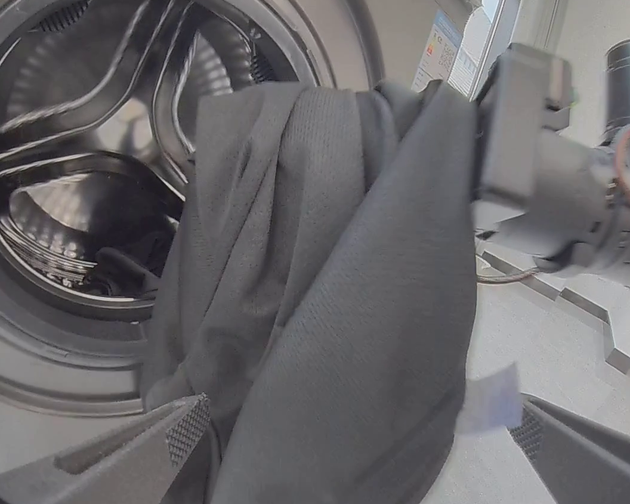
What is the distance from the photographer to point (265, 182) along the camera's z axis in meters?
0.111

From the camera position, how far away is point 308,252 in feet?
0.337

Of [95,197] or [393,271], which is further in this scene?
[95,197]

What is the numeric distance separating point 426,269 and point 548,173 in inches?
2.44

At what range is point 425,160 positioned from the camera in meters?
0.086

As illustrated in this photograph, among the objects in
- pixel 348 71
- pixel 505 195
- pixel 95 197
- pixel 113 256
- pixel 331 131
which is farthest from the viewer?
pixel 95 197

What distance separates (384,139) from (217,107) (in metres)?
0.074

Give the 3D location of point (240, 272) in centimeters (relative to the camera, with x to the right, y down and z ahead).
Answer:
(-2.7, 0.7, 11.0)

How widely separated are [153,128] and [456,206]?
47.3cm

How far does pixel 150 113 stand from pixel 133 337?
1.057ft

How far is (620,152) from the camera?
8.2cm

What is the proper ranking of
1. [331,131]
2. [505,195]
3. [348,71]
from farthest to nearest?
[348,71] → [331,131] → [505,195]

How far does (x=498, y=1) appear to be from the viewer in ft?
4.670

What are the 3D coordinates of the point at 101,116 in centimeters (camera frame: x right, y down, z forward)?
(-30.3, -18.6, 36.8)

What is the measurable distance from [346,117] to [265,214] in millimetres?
46

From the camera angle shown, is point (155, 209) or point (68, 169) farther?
point (155, 209)

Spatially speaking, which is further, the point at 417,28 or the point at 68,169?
the point at 68,169

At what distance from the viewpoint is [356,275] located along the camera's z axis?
0.085 metres

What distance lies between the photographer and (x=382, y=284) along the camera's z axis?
8.5 centimetres

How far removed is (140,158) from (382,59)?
1.239 ft

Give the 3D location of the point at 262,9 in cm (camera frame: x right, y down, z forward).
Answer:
(-4.2, -17.1, 18.4)

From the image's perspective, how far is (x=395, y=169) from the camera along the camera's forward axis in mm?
88

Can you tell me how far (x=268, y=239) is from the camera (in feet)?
0.372
